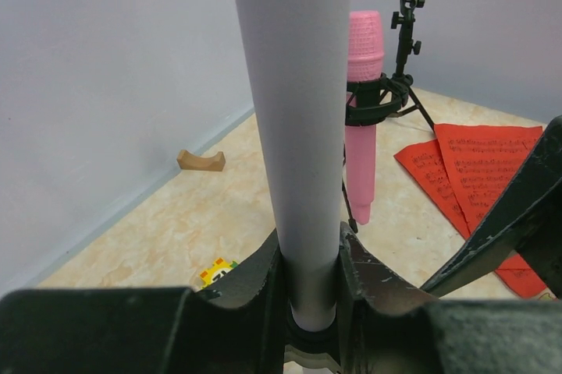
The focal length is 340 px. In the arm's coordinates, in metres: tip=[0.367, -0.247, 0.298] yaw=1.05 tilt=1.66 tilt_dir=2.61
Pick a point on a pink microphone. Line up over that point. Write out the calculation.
Pink microphone: at (366, 31)
Where the gripper would land: below the image
Gap right in the image: about 0.048 m
Gap up in the image: about 0.211 m
Image right, in the arm's axes = (cos(yaw), sin(yaw)) = (cos(1.05), sin(1.05)) = (0.498, 0.867)
Image up, in the arm's axes = (-sin(yaw), cos(yaw)) = (-0.867, 0.498)
Move = gap right * image right + gap up * image up = 0.048 * (0.498, 0.867) + 0.211 * (-0.867, 0.498) = (-0.159, 0.147) m
Target = tip + move = (0.367, -0.247) + (-0.159, 0.147) = (0.208, -0.100) m
Length of the move = sqrt((-0.159)^2 + 0.147^2) = 0.217 m
Already lined up (within 0.02 m)? 0.217 >= 0.02, so no
